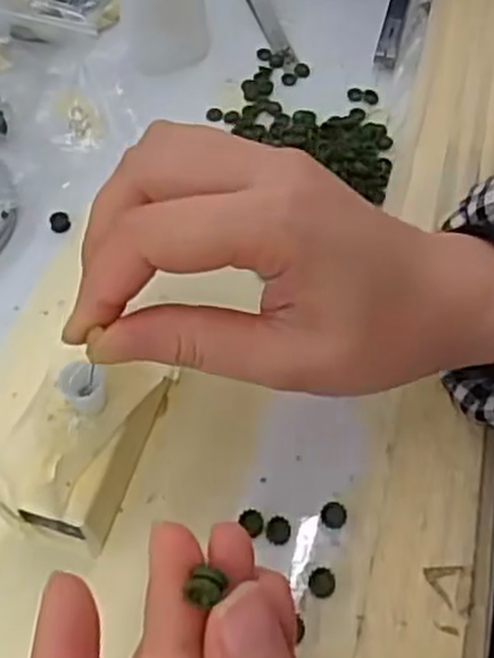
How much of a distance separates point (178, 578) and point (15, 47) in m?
0.304

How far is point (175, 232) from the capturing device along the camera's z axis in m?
0.216

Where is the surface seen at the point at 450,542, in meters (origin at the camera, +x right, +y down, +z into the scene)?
(0.071, 0.072, 0.283)

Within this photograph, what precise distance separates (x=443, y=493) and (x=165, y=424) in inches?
4.16

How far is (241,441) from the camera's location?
1.027ft

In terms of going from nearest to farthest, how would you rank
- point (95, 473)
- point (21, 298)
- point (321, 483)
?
point (95, 473)
point (321, 483)
point (21, 298)

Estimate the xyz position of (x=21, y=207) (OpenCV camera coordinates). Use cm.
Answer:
(-10.1, -5.6, 35.1)

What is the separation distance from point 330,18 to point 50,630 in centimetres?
34.8

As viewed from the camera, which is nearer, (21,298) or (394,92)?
(21,298)

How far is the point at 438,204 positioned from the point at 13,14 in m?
0.228

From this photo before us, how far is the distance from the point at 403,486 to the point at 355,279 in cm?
10.6

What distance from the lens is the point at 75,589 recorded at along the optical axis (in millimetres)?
183

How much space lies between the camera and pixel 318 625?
27.3cm

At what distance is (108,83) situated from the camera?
1.266ft

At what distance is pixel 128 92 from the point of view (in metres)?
0.382

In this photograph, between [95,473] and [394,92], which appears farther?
[394,92]

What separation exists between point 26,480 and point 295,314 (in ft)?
0.332

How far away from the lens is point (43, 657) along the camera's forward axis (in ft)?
0.579

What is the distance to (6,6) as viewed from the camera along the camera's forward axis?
37.1 cm

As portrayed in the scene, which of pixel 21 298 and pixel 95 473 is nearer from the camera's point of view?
pixel 95 473

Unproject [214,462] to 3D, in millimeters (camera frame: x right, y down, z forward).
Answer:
(-12, 49, 309)

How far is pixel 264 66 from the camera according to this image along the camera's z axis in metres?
0.401

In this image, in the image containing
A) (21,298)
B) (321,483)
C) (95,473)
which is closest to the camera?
(95,473)
